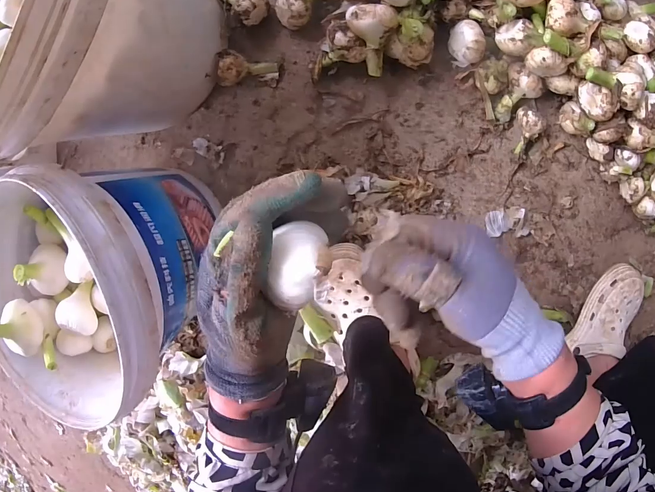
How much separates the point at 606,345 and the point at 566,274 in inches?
5.42

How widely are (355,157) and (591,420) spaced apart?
42.3 cm

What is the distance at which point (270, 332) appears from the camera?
22.1 centimetres

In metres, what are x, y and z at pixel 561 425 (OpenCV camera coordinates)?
(0.177, 0.137, 0.213)

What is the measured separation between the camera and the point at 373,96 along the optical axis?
0.471m

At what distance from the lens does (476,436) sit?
531 mm

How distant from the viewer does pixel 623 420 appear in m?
0.204

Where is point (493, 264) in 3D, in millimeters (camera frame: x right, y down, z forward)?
(99, 11, 204)

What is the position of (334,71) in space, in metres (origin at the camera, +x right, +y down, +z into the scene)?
(0.008, -0.237, 0.461)

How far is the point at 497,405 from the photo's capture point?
0.852ft

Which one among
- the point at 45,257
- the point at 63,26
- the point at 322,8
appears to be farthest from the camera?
the point at 322,8

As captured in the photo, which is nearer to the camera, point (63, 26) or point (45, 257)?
point (63, 26)

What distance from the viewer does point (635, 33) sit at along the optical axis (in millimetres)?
313

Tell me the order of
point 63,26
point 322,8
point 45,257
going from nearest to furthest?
1. point 63,26
2. point 45,257
3. point 322,8

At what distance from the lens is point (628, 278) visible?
436mm

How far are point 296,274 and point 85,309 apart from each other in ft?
1.052

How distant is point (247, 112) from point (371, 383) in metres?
0.406

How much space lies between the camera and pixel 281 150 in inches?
20.12

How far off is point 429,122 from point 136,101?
38.1 centimetres

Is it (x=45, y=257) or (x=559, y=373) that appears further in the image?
(x=45, y=257)

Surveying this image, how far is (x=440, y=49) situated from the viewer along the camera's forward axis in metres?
0.433

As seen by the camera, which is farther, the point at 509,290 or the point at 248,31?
the point at 248,31

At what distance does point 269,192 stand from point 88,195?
0.187 meters
